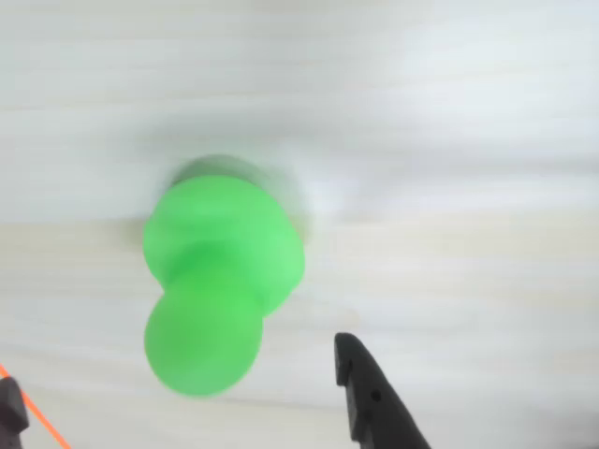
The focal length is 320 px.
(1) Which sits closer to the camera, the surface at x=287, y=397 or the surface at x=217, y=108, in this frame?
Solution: surface at x=217, y=108
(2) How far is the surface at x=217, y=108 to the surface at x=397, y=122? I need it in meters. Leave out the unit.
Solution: 0.071
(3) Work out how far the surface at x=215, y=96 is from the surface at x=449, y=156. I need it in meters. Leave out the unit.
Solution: 0.094
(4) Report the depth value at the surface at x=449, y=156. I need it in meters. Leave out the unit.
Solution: 0.124
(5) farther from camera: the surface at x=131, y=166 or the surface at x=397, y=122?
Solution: surface at x=131, y=166
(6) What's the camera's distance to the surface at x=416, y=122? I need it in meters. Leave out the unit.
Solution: 0.122
